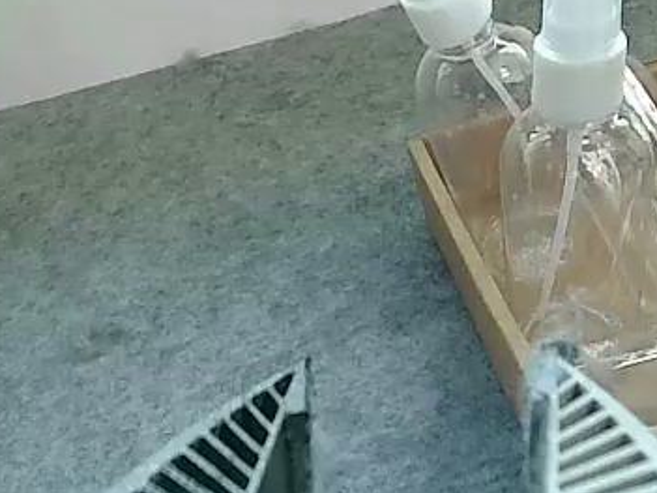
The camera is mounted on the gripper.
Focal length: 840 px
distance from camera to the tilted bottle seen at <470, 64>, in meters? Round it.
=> Around 0.27m.
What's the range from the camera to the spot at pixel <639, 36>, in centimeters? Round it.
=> Around 41cm.
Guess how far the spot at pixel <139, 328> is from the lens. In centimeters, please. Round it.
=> Around 34cm.
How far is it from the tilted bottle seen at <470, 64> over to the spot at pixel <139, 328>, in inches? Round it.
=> Around 7in.
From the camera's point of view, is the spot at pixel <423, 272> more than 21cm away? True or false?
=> True.
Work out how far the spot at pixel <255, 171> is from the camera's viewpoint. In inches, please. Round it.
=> Around 16in.
